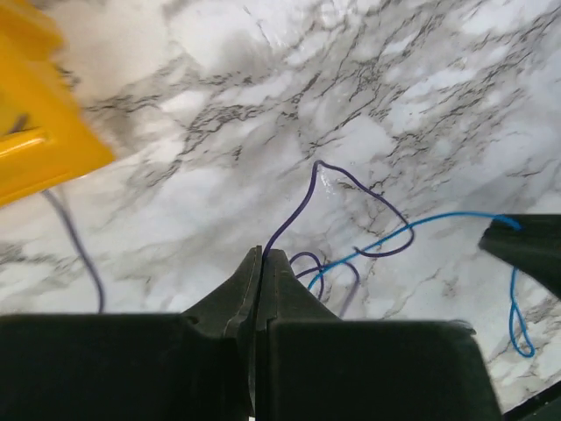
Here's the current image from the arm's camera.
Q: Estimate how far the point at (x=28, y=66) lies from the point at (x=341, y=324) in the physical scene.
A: The segment joining the point at (x=341, y=324) and the point at (x=28, y=66) has a length of 11.3cm.
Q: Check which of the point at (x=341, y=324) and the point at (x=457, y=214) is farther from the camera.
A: Of the point at (x=341, y=324) and the point at (x=457, y=214), the more remote from the camera is the point at (x=457, y=214).
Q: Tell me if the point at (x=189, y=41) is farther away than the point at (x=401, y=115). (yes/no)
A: no
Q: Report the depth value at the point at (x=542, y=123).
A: The point at (x=542, y=123) appears at a camera distance of 21.0cm.
